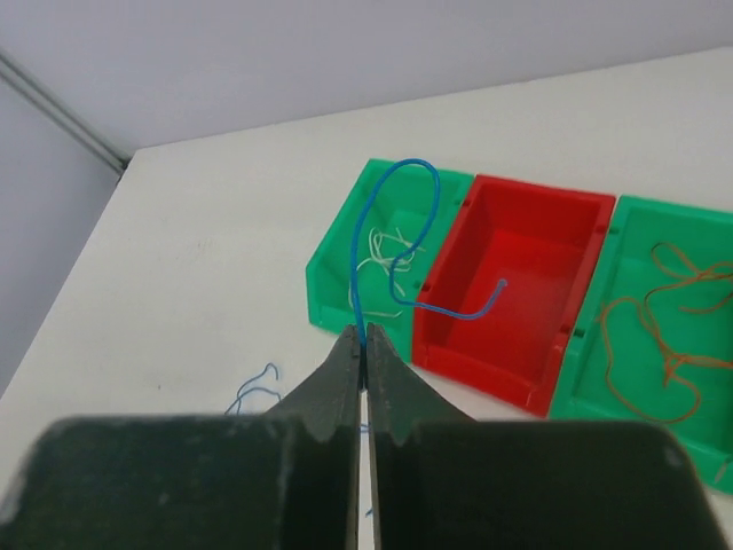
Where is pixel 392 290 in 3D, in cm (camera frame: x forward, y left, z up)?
(46.4, -2.5, -1.0)

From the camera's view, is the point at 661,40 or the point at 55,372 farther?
the point at 55,372

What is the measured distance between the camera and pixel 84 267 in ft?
2.333

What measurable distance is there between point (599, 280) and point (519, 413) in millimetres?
130

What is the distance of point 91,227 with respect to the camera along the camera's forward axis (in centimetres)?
82.9

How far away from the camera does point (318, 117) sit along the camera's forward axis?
67.1cm

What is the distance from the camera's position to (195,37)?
1.938 feet

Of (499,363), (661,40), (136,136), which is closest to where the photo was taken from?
(499,363)

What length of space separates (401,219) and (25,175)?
64.7cm

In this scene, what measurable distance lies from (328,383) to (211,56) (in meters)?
0.651

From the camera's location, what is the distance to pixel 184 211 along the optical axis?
0.681 m

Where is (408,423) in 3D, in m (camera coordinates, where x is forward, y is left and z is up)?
(0.071, -0.006, -0.023)

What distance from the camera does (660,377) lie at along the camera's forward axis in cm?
34.5

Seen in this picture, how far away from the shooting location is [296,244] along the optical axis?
1.843ft

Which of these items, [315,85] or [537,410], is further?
[315,85]

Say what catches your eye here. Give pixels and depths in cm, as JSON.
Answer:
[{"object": "green bin", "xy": [675, 309], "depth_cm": 36.4}, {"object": "red bin", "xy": [515, 287], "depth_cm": 42.5}]

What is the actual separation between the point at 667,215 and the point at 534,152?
19.3 centimetres

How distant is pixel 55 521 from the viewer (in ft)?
0.096
